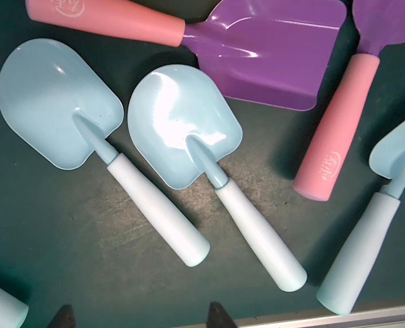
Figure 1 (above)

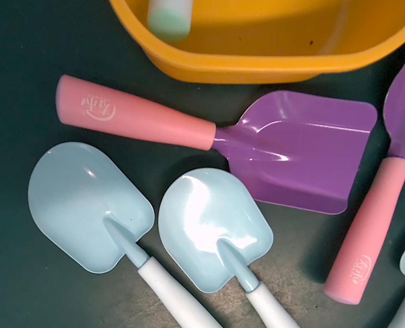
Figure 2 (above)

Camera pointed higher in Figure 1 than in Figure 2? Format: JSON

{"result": "no"}

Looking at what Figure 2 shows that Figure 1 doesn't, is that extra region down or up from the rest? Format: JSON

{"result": "up"}

